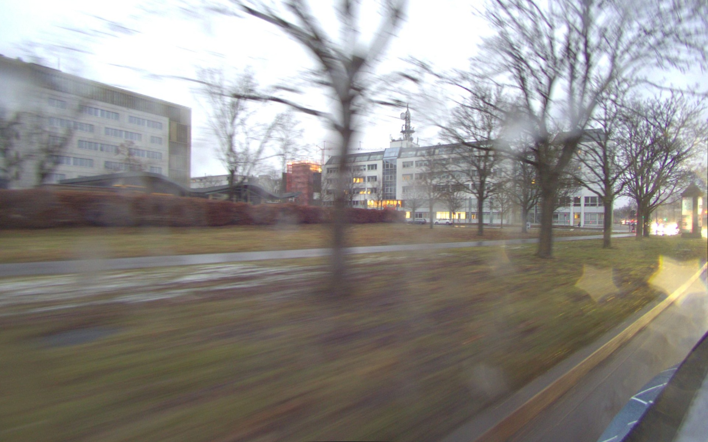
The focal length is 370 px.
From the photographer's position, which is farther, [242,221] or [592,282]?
[242,221]

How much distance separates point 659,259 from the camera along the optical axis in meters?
13.0

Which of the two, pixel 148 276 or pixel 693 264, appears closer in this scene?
pixel 148 276

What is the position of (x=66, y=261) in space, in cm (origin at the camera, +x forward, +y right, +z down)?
(970, -749, 115)

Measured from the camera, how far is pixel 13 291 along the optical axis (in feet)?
20.6

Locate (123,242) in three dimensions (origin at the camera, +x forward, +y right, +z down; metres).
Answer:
(15.51, -9.56, 1.04)

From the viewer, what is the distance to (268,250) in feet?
45.9

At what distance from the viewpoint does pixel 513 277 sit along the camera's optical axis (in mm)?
8713

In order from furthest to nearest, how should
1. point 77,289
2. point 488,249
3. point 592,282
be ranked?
point 488,249 → point 592,282 → point 77,289

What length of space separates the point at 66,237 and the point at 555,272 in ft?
64.5

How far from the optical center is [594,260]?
40.6ft

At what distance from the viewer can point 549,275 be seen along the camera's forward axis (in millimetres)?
9182

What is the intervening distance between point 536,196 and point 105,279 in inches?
1583

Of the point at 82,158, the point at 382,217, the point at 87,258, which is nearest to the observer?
the point at 87,258

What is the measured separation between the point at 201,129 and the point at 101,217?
16.7 m

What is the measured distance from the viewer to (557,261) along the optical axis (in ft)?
39.5

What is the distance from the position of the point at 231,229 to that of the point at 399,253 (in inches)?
699

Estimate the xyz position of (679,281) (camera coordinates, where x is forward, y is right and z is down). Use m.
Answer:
(8.38, 7.57, 1.42)

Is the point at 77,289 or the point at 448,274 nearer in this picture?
the point at 77,289

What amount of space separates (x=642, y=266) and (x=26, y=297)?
15.0 metres

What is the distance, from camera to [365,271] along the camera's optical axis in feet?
30.1

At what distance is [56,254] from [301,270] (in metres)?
7.71

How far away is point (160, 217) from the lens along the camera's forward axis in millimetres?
24558
